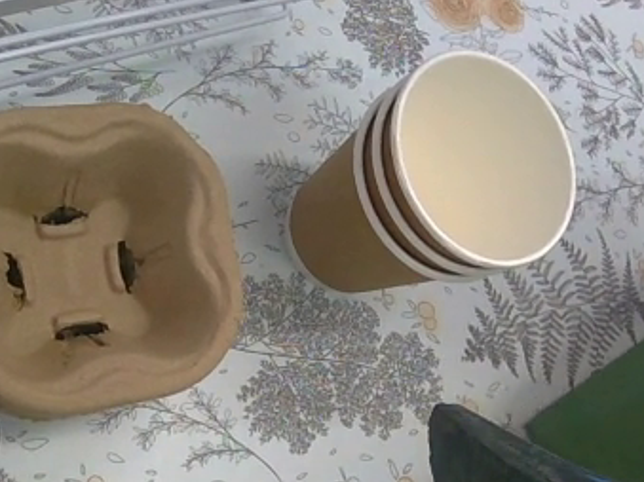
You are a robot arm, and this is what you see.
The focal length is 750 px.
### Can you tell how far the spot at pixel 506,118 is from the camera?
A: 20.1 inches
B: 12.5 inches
B

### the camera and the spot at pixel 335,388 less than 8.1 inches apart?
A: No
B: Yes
A

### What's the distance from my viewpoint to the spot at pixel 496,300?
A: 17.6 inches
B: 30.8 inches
A

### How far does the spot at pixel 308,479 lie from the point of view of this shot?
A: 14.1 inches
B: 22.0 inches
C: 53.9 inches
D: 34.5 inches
A

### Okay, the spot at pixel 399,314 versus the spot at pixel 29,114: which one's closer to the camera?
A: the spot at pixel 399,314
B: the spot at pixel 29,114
B

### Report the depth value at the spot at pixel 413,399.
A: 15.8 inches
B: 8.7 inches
A

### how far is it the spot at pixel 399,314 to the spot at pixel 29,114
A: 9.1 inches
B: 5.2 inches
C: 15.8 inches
A

